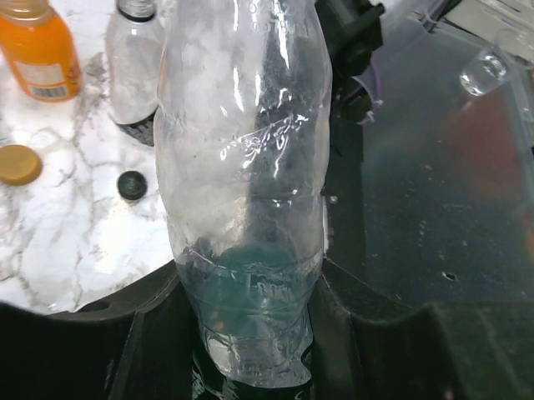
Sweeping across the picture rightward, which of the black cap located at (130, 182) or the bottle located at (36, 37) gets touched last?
the black cap
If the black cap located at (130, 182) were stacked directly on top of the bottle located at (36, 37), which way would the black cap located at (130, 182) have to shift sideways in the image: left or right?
left
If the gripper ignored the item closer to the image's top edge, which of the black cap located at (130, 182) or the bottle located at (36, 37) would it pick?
the black cap
